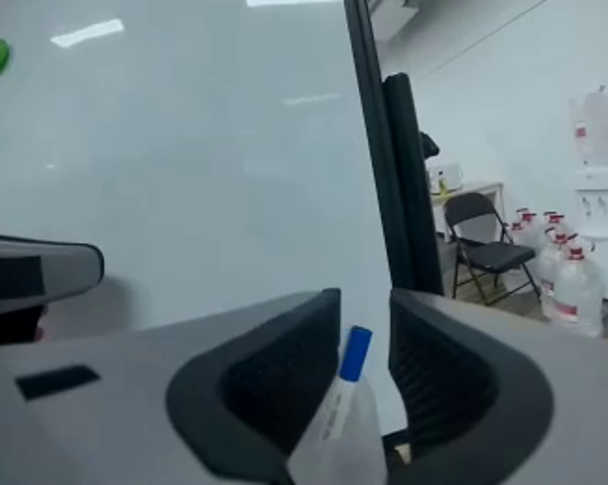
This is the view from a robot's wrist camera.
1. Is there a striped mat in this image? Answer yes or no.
no
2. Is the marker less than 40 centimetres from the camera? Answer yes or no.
yes
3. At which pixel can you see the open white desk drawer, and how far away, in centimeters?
not found
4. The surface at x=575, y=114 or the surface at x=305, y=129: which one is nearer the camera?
surface at x=305, y=129
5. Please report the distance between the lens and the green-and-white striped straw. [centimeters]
not visible
